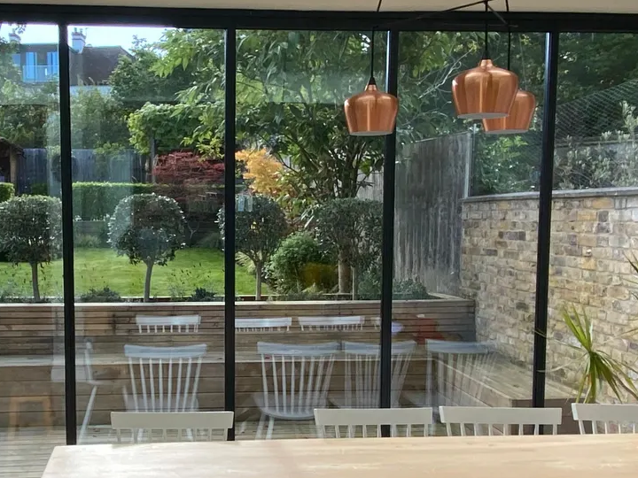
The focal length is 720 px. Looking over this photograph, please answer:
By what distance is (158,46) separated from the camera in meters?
3.43

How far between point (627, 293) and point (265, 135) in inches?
78.2

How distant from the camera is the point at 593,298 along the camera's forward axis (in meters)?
3.85

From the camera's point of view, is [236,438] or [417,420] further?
[236,438]

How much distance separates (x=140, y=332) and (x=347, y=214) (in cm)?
118

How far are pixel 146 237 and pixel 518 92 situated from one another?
1.94 m

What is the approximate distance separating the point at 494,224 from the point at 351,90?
3.22ft

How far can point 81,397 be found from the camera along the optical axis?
11.1ft

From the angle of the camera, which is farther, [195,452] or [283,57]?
[283,57]

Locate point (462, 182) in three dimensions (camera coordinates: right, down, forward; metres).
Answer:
(0.70, -0.27, 3.77)

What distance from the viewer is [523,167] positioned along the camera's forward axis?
3813 millimetres

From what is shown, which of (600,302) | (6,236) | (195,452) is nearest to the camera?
(195,452)

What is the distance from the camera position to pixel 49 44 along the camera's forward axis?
3.31 meters

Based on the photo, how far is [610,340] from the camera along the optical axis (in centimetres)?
386

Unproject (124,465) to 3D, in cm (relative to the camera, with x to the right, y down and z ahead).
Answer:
(-64, 75, 229)

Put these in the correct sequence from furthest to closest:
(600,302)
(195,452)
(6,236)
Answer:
(600,302), (6,236), (195,452)

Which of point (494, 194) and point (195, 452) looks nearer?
point (195, 452)

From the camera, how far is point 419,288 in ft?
12.2

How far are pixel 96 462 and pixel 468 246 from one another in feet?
7.21

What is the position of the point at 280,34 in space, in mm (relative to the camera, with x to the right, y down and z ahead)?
(-197, -966, 3559)

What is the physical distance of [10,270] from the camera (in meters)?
3.28

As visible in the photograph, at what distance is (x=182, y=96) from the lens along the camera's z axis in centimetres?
347

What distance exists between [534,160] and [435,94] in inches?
23.6
